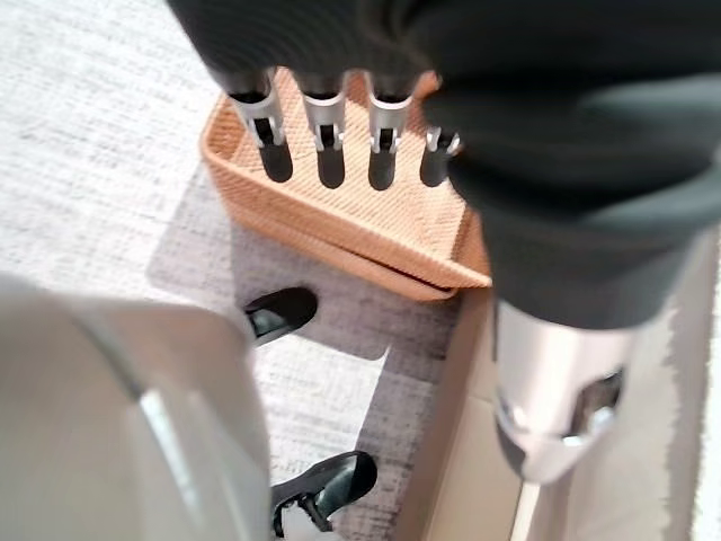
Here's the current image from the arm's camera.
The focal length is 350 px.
- How far from the camera would you say pixel x=76, y=148 is, in centimetres?
- approximately 55.5 centimeters
- Depth of pixel x=183, y=108 from the viewer, in centimetres?
- approximately 59.7 centimeters
- Pixel x=243, y=148 or pixel x=281, y=255, farther from camera?
- pixel x=281, y=255
- how far away is pixel x=370, y=402 from the camera in this shot
Answer in centimetres.
- approximately 59.5 centimeters
- Quick one: pixel x=153, y=129 nearer the lens than pixel x=512, y=282? (Y/N)
- N
